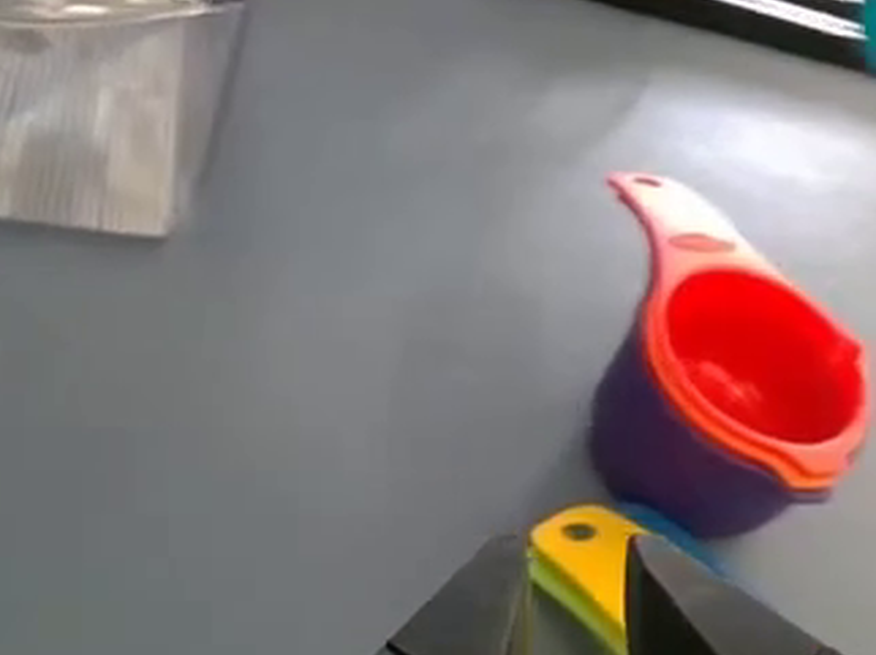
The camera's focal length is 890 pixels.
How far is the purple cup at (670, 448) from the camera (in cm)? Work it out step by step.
Physical size ≈ 6.7 cm
Edges: (600, 387), (758, 524)
Apparent size = √((758 - 600)² + (524 - 387)²) = 209 px
Distance = focal length × physical size / apparent size = 890 × 6.7 / 209 = 28.5 cm
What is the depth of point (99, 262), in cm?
28.7
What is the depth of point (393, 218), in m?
0.346
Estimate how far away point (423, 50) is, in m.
0.424
